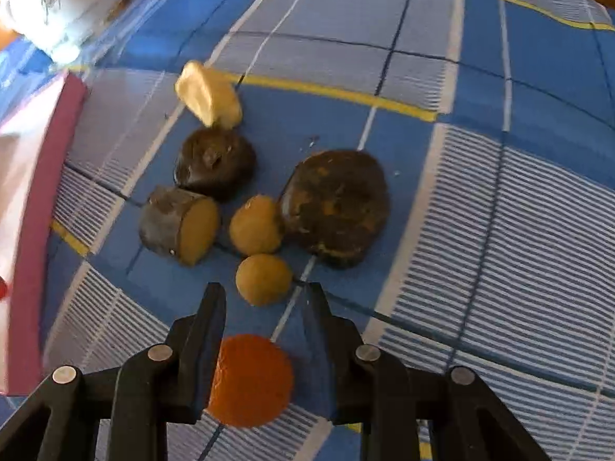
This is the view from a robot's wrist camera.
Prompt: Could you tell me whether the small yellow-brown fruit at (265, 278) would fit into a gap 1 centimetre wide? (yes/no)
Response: No.

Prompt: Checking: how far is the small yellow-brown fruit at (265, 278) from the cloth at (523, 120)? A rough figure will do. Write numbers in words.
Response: Seventeen centimetres.

